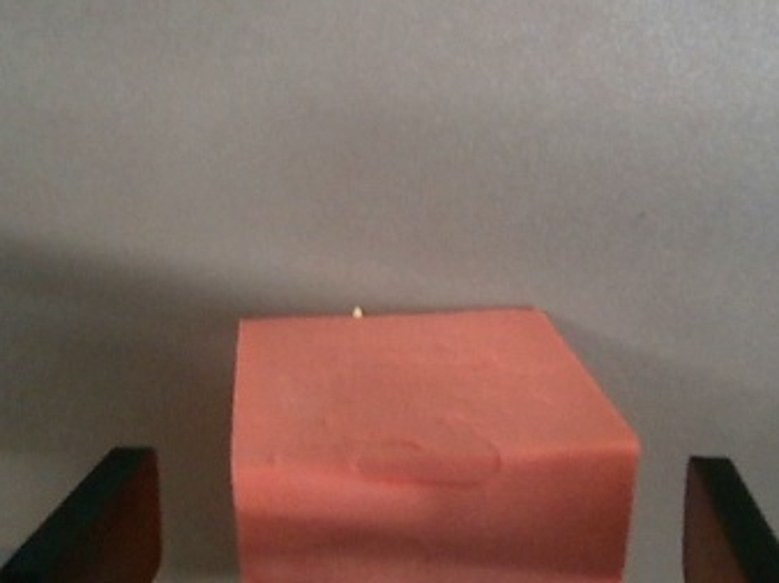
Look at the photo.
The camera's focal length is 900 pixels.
Own-frame vertical TCP shift toward the bright orange foam block - Up
lateral correction for the bright orange foam block - Right: 0.4 centimeters
